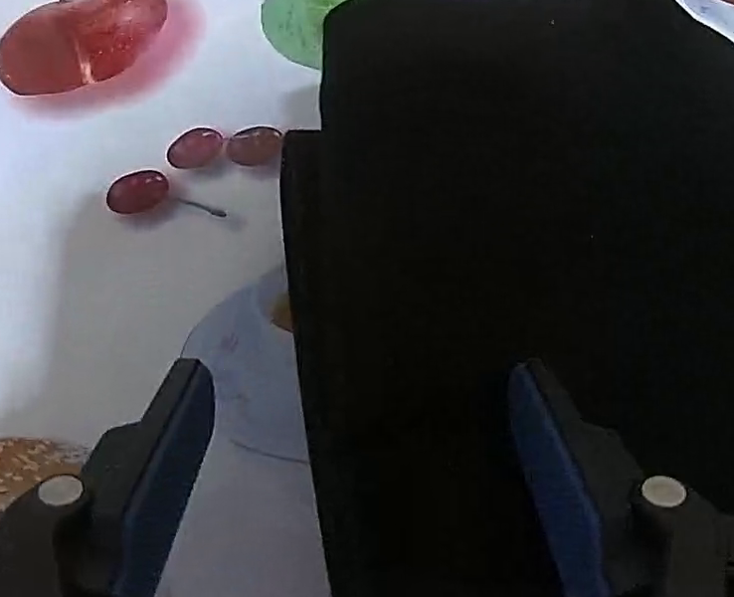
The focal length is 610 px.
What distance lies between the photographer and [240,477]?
0.14 m

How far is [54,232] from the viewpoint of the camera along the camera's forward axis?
172mm

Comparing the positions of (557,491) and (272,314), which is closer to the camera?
(557,491)

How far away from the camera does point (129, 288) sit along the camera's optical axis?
164 millimetres

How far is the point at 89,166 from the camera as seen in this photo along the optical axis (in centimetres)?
18.6

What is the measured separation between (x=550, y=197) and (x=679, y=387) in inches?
2.27

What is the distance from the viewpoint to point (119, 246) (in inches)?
6.73

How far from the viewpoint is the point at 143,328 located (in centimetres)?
15.8

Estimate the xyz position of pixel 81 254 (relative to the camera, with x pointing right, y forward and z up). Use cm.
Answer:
(-8.5, 16.9, 1.1)

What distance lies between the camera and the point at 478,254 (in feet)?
0.45

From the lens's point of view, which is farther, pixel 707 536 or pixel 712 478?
pixel 712 478

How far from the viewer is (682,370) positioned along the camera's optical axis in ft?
0.44

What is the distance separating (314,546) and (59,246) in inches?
4.52

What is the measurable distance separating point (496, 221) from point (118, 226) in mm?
111

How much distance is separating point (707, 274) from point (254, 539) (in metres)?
0.13

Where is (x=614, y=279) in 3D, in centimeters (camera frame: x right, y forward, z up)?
(6.1, 14.2, 0.3)

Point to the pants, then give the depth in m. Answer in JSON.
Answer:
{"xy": [585, 244], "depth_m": 0.145}

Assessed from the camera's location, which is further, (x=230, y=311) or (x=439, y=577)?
(x=230, y=311)
